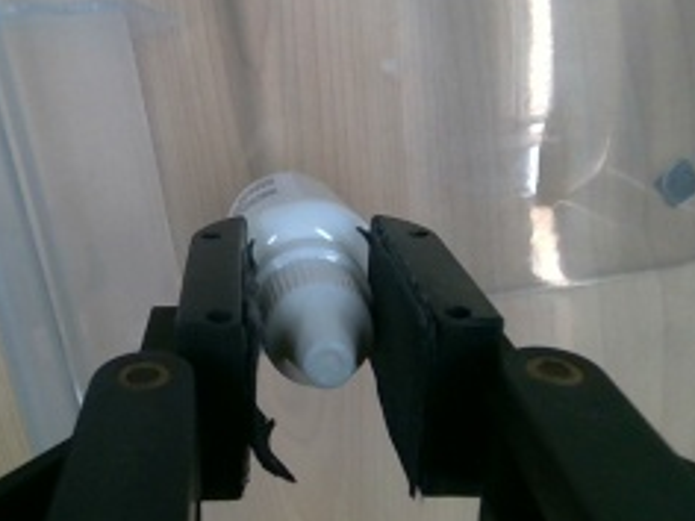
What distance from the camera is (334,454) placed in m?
0.215

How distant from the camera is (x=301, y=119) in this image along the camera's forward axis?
0.576ft

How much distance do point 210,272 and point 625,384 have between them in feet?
0.573

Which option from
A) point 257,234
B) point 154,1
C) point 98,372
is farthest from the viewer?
point 154,1

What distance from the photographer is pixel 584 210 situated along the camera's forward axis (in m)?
0.197

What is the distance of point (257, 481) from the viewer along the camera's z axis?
0.215 meters

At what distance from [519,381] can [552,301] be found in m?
0.141

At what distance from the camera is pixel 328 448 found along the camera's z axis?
0.214 meters

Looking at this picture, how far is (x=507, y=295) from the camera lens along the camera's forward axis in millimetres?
203

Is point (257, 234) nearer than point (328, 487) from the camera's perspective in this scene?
Yes

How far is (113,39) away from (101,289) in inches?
2.86

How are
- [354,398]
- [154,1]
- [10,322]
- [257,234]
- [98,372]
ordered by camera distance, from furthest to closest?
[354,398], [10,322], [154,1], [257,234], [98,372]

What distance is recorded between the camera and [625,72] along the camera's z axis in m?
0.185

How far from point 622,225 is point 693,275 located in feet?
0.096

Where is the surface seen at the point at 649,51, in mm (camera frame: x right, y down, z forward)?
(81, -57, 184)

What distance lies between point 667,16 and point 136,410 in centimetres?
17.8

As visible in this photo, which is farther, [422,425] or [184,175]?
[184,175]

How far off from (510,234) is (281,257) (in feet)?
0.367

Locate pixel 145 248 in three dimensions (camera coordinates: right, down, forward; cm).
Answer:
(-5.9, -0.3, 18.2)

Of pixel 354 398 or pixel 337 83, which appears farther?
pixel 354 398

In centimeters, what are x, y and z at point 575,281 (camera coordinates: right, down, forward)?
(6.8, 0.6, 20.5)

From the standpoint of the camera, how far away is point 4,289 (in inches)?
7.08

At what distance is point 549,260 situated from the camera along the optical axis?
20.1 cm
